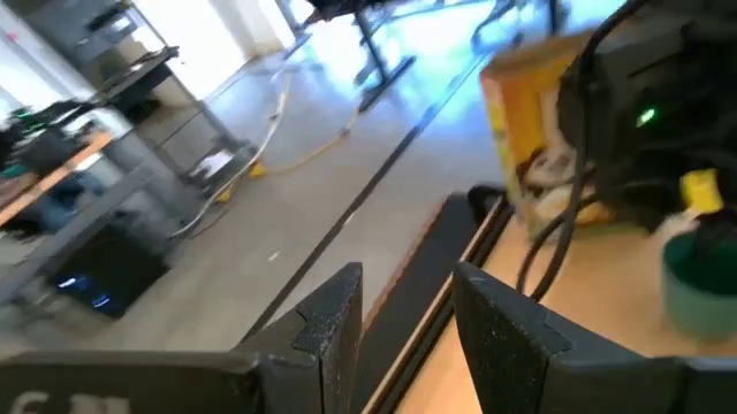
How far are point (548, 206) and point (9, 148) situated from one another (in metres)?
2.894

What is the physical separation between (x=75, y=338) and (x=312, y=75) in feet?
9.754

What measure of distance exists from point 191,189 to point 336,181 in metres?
1.547

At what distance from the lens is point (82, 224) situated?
2.455 m

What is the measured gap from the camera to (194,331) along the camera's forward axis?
6.581ft

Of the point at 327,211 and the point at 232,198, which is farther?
the point at 232,198

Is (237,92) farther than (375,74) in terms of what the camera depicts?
Yes

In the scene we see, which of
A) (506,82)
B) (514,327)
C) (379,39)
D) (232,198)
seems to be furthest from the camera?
(379,39)

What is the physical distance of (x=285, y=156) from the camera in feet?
9.609

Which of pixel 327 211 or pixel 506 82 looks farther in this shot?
pixel 327 211

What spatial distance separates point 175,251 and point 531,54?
2.853 metres

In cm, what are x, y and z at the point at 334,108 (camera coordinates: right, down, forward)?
(-31.2, -85.3, 311.1)

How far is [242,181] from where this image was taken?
9.770ft

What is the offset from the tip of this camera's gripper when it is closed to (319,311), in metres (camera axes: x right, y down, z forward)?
(-0.020, 0.001, -0.036)

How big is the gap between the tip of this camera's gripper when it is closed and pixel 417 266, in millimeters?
501

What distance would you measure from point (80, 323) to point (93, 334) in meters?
0.266

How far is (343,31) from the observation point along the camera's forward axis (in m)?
3.860

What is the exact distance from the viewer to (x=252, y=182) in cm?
289.5

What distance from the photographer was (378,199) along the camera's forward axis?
82.41 inches

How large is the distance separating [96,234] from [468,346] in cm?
277.0

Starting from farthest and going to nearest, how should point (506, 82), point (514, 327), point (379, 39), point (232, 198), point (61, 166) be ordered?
point (379, 39)
point (232, 198)
point (61, 166)
point (506, 82)
point (514, 327)

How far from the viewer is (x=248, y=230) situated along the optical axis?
246.0 cm

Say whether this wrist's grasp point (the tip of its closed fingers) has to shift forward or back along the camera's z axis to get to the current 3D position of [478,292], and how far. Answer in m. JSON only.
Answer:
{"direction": "back", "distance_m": 0.024}

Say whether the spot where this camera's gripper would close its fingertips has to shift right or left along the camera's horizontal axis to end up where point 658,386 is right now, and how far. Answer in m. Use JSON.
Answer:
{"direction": "right", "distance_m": 0.020}

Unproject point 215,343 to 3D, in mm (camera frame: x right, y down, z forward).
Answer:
(-791, 673, 1879)

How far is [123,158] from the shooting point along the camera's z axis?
2.618 meters

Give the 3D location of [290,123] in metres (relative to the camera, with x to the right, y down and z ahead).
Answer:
(-0.719, -0.773, 3.300)
